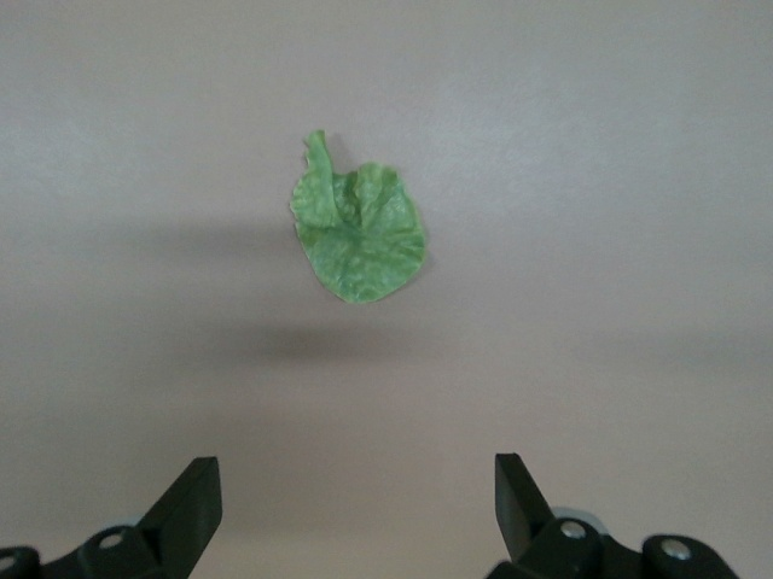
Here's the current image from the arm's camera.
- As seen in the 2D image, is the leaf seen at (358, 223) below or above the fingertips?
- Above
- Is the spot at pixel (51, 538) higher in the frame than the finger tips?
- No
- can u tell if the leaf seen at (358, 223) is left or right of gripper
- Left
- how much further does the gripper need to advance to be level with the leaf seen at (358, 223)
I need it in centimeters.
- ~23.9 cm
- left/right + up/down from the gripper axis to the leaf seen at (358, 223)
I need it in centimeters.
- 1.3 cm to the left, 8.9 cm up
